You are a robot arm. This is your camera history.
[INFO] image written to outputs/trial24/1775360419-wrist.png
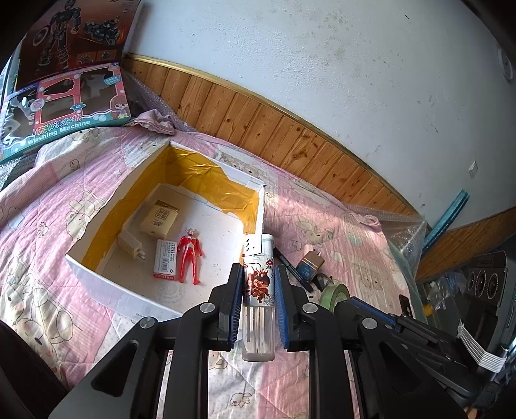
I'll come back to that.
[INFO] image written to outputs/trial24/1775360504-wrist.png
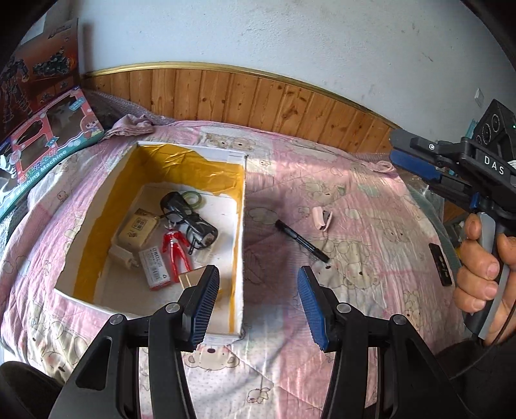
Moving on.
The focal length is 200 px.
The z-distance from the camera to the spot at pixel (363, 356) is 2 in.
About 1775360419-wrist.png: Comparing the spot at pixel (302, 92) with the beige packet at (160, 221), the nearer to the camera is the beige packet at (160, 221).
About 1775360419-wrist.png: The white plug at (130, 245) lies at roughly 11 in from the camera.
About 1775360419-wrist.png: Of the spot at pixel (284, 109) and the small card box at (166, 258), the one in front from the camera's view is the small card box at (166, 258).
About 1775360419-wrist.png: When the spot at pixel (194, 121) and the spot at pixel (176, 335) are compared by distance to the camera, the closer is the spot at pixel (176, 335).
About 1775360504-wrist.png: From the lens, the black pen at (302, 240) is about 16 in away.
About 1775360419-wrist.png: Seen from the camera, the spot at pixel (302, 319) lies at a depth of 3 in.
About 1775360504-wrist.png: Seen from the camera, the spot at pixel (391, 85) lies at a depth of 19 in.
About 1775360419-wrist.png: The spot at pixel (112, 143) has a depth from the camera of 17 in.
